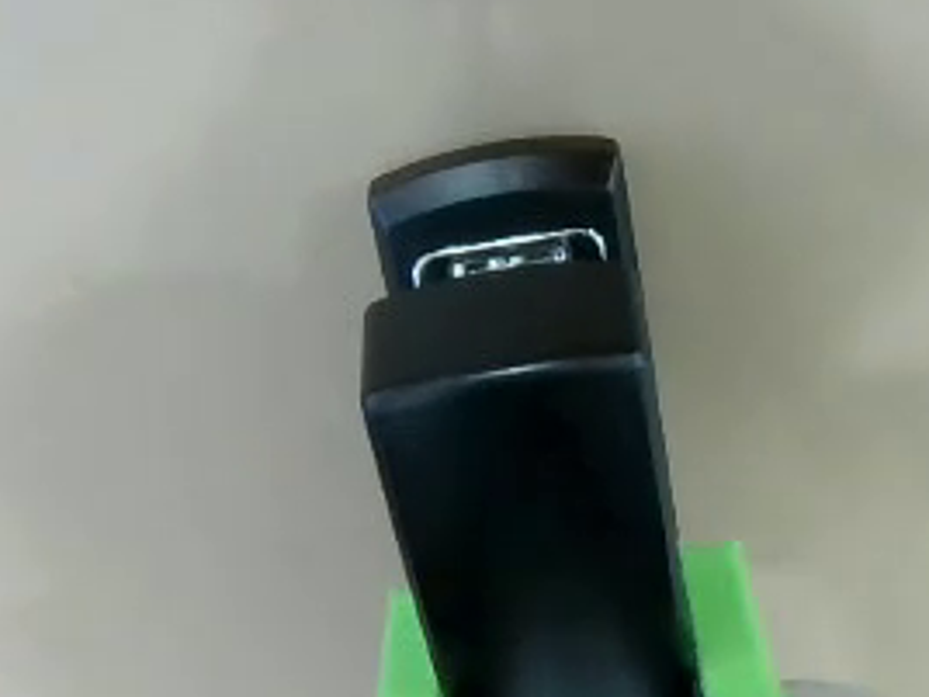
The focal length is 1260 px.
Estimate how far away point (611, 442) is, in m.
0.114
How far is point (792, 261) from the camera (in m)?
0.170
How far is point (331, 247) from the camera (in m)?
0.165
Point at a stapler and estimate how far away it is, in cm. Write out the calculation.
Pixel: (528, 542)
Edges: (409, 591), (676, 547)
Apparent size = √((676 - 409)² + (591 - 547)²) = 271 px
True size ≈ 2.6 cm
Depth = focal length · true size / apparent size = 1260 · 2.6 / 271 = 12.1 cm
